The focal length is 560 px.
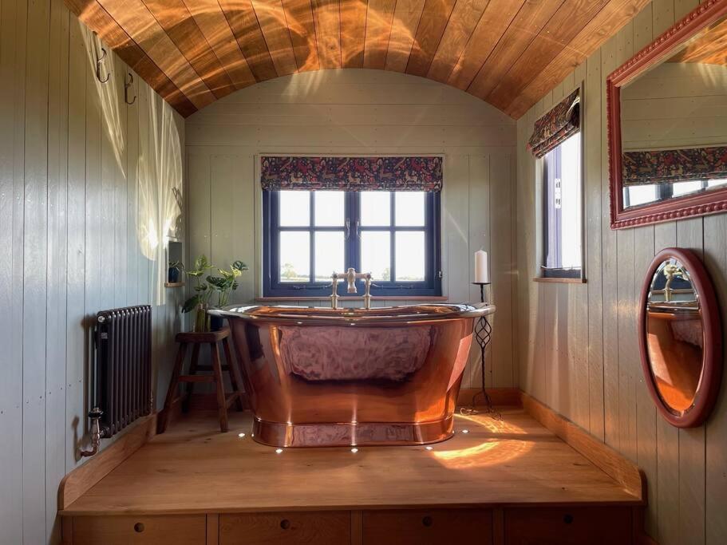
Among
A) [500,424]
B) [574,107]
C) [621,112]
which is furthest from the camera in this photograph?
[500,424]

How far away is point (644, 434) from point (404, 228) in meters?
2.12

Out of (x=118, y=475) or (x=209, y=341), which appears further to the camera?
(x=209, y=341)

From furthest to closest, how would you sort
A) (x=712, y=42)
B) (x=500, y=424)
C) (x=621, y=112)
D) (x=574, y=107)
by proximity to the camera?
(x=500, y=424)
(x=574, y=107)
(x=621, y=112)
(x=712, y=42)

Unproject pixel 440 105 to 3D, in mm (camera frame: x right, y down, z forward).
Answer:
(525, -1130, 3828)

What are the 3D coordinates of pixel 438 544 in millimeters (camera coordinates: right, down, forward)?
(281, 1019, 2115)

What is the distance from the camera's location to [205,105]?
148 inches

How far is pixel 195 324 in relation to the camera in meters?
3.37

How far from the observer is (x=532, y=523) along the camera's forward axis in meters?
2.14

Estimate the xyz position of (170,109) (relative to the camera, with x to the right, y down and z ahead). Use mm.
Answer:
(-1176, -991, 3439)

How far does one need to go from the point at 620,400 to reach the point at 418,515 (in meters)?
0.97

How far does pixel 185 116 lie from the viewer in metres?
3.74

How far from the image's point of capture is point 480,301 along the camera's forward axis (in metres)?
3.80

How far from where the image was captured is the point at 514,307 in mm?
3803

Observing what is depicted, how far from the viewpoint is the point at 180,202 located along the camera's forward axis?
363 cm

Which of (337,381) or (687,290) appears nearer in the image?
(687,290)

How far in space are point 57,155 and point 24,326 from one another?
2.08 feet

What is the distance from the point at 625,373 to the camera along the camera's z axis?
2305 millimetres

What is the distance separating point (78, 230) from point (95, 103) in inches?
22.9

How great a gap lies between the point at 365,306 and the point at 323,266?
422mm

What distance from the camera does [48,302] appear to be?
1.97 meters

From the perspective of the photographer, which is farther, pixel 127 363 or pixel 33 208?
pixel 127 363

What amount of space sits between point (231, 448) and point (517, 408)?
1872 mm
